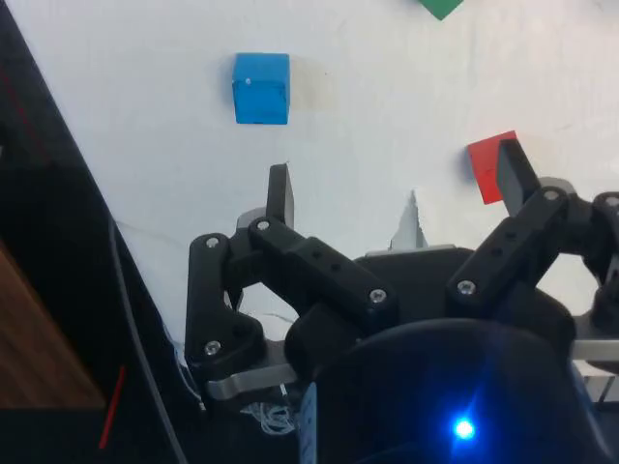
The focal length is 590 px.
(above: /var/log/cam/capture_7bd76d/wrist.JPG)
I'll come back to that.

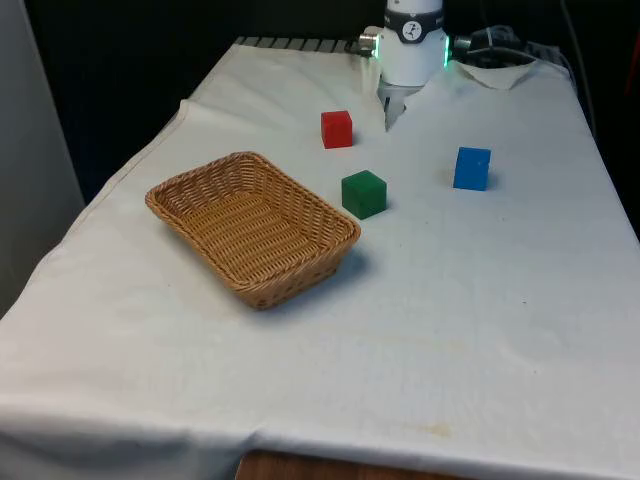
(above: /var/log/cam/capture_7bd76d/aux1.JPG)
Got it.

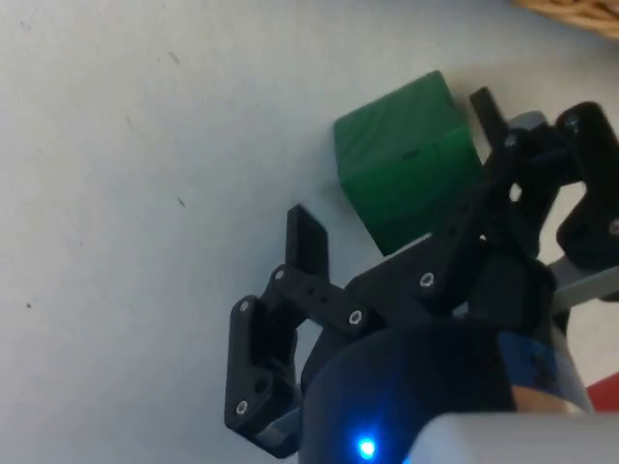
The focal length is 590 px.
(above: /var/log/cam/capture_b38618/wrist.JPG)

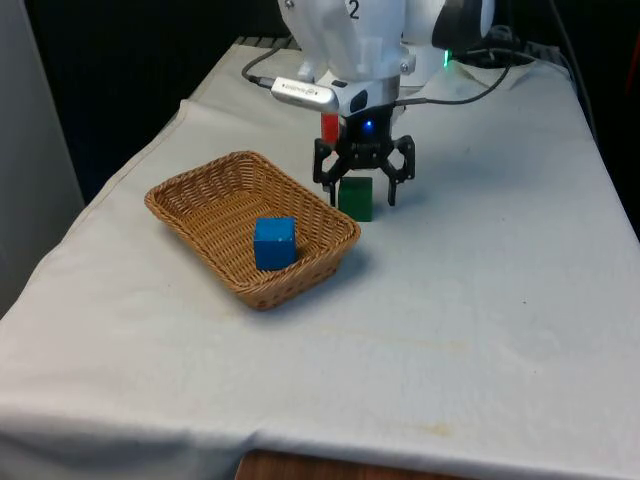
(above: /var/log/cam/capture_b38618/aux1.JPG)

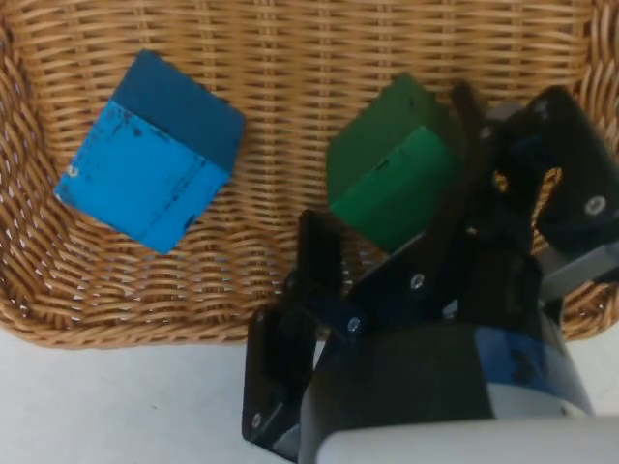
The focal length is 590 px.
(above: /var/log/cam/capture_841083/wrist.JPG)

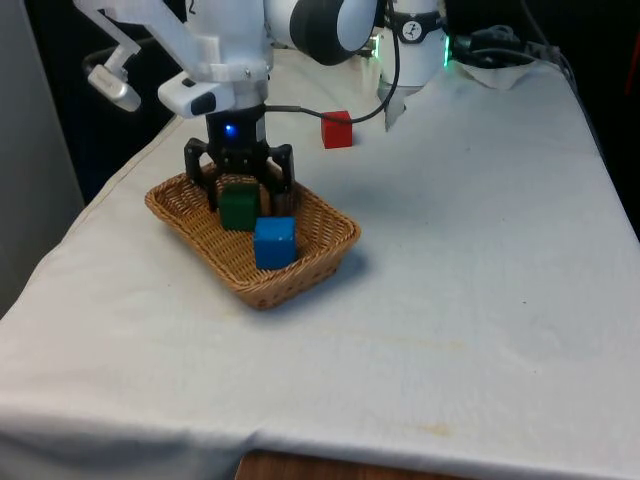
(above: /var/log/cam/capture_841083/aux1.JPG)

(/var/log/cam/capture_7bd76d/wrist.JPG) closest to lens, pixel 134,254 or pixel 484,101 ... pixel 484,101
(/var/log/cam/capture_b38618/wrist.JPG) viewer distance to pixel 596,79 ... 24.5 centimetres
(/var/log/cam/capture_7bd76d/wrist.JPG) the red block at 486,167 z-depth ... 62.1 centimetres
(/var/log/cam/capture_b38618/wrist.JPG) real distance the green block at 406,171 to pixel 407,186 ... 0.6 centimetres
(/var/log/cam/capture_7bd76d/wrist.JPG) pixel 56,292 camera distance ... 136.4 centimetres
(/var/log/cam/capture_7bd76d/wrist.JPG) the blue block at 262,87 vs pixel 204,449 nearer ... the blue block at 262,87
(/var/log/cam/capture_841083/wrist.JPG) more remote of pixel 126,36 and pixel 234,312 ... pixel 234,312
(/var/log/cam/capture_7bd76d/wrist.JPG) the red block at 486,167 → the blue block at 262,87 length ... 25.0 centimetres
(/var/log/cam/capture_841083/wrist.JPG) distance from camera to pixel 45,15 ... 23.4 centimetres
